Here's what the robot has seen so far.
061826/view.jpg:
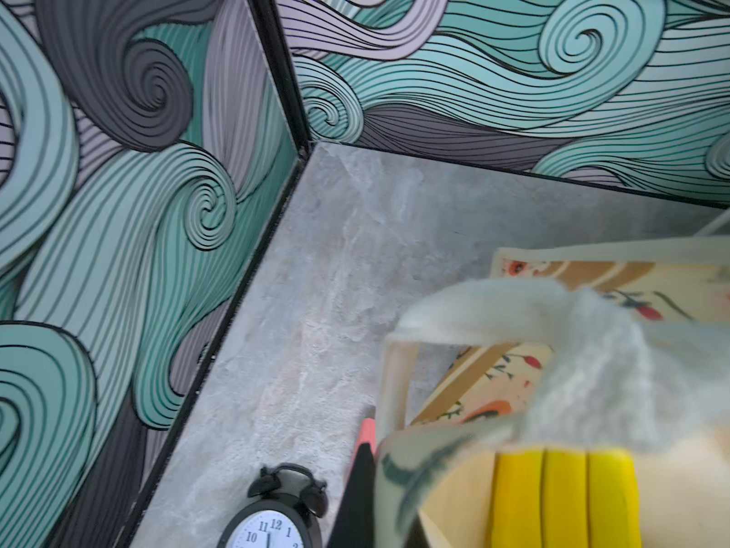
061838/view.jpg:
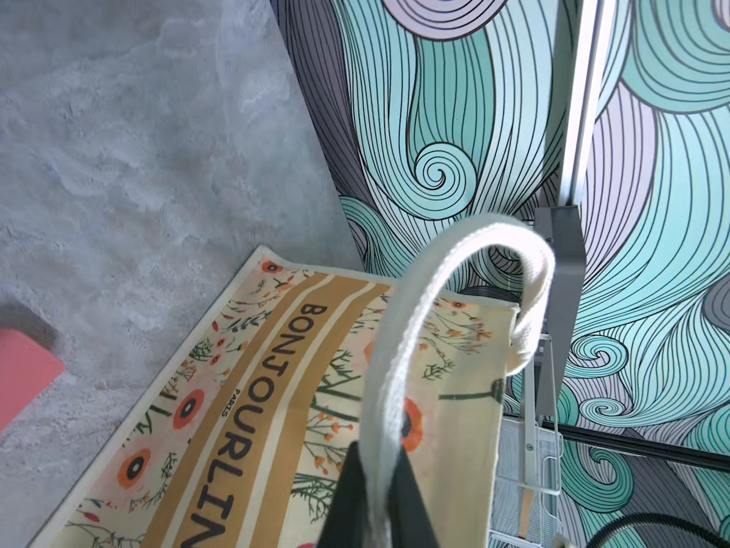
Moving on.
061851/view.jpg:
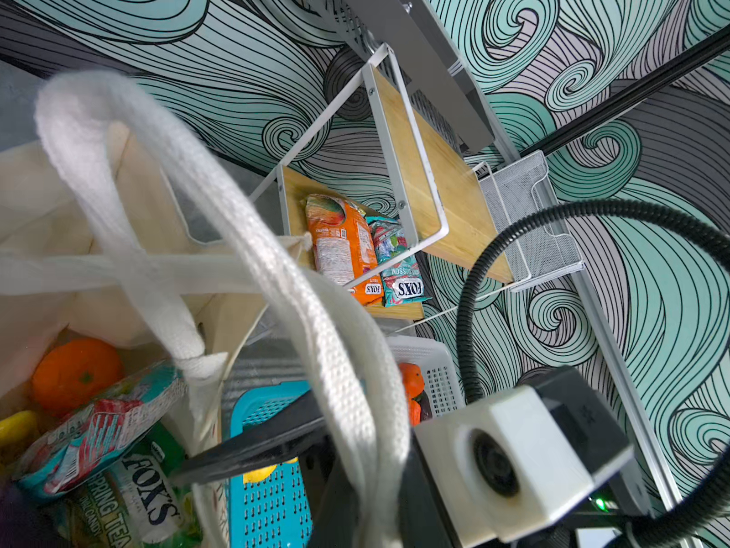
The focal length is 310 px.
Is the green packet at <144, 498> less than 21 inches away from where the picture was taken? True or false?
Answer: True
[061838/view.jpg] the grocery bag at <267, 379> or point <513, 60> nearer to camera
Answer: The grocery bag at <267, 379>
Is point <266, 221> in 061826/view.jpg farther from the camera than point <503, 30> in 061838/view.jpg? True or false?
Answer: True
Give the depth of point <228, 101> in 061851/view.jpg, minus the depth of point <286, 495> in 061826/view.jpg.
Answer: 6.5 inches
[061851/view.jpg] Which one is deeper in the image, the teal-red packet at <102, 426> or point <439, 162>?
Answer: Point <439, 162>
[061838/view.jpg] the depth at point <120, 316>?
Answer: About 10.6 inches
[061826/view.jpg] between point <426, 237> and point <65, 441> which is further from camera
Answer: Point <426, 237>
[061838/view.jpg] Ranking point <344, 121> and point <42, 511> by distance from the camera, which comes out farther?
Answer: Point <344, 121>
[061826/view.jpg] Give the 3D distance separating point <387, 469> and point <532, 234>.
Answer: About 19.7 inches
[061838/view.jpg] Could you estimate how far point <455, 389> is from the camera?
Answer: About 7.7 inches
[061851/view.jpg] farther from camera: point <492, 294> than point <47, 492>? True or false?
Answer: True
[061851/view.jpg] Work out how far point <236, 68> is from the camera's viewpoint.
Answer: About 19.0 inches
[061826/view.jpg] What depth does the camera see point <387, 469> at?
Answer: About 3.0 inches
